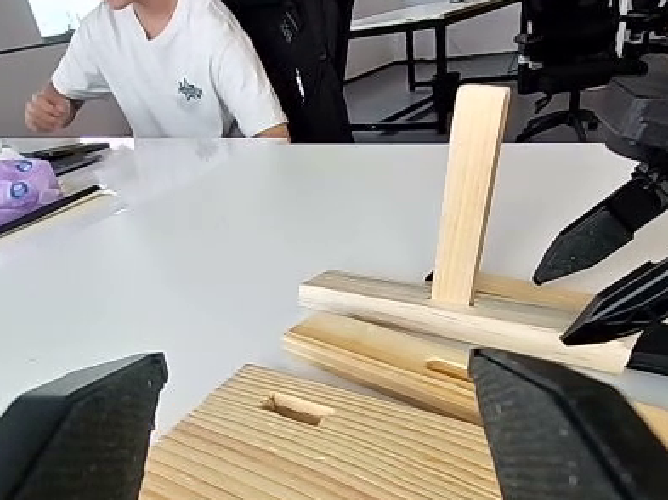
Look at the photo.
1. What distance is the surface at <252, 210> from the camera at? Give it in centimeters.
The camera is 59.8cm from the surface at <252, 210>.
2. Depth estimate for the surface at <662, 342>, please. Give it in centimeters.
27.0cm from the camera.
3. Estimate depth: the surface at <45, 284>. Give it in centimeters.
Close to 47.9cm.
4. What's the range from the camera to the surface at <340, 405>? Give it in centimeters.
Roughly 24.2cm from the viewpoint.
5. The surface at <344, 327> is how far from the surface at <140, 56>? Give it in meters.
~0.990m
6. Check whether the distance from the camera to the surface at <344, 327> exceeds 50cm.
no
